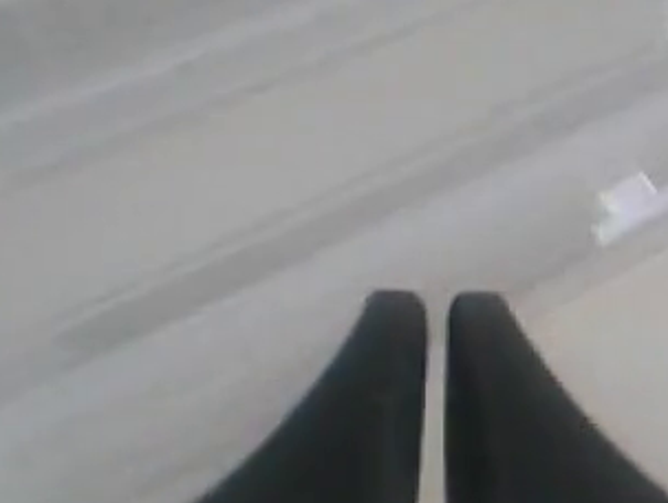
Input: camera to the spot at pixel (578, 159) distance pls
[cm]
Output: 26.2 cm.
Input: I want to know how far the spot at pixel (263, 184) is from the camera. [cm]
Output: 20.3 cm.
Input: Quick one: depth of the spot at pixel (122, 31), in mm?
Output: 154 mm.
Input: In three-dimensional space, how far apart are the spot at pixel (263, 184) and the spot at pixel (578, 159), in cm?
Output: 9.4 cm.
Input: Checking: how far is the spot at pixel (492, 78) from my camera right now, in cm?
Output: 21.2 cm.
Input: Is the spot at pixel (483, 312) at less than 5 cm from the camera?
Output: No.
